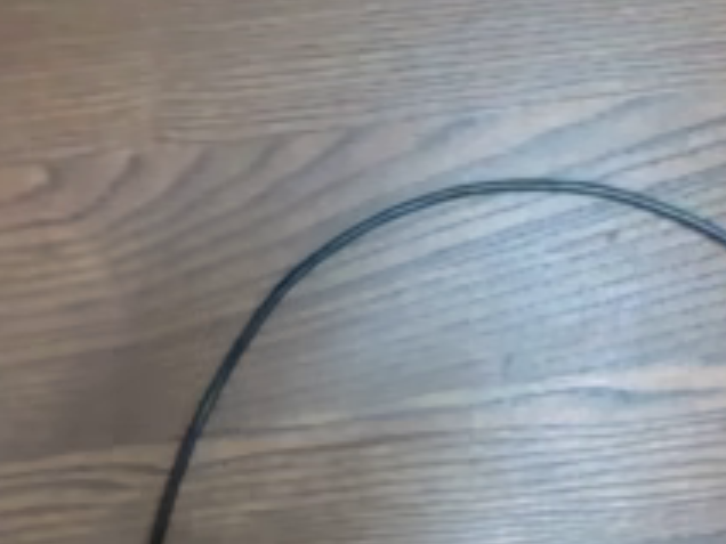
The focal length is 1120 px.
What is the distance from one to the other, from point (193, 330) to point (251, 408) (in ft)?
0.14

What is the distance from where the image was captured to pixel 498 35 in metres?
0.50

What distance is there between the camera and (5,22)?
0.51 m

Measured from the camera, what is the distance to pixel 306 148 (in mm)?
497

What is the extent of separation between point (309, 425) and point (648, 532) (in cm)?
15.2

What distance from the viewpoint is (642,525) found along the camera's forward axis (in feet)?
1.57

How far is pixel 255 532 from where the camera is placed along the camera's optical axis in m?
0.48

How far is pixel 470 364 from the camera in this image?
48.6cm

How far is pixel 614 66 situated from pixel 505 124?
0.06 meters

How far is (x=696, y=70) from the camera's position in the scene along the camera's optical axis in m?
0.50

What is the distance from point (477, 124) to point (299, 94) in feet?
0.27

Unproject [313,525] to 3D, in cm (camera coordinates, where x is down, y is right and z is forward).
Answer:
(10.5, -1.9, 48.1)

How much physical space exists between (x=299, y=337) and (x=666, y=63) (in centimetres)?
20.7

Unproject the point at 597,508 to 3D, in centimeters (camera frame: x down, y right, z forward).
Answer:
(10.0, 10.1, 47.9)

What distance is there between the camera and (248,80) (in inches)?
19.70

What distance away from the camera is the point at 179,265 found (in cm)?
49.2

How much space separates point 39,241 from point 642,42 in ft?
0.93

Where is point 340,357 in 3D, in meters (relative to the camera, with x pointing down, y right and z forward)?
(0.036, -0.008, 0.487)
